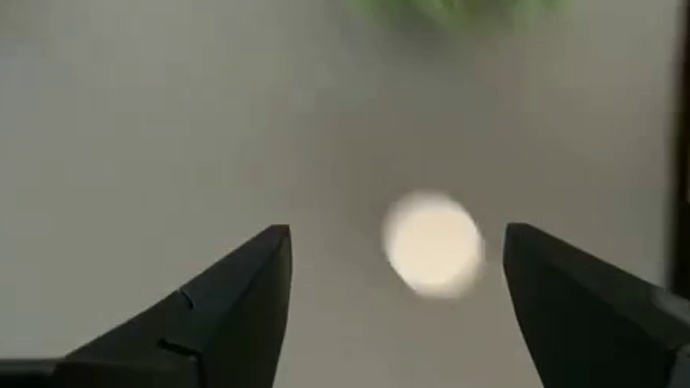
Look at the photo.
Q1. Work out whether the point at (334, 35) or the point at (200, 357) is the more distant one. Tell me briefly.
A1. Farther: the point at (334, 35)

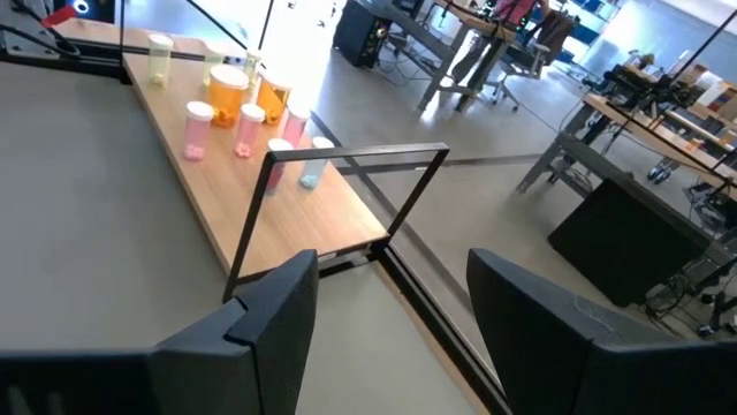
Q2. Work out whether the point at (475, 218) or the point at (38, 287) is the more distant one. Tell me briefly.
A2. Farther: the point at (475, 218)

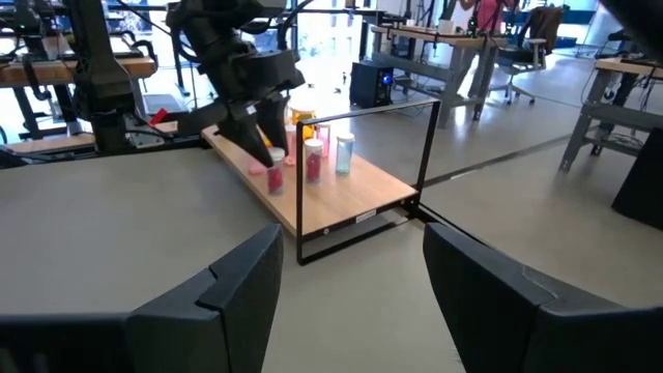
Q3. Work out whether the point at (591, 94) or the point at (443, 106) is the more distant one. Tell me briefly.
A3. Farther: the point at (443, 106)

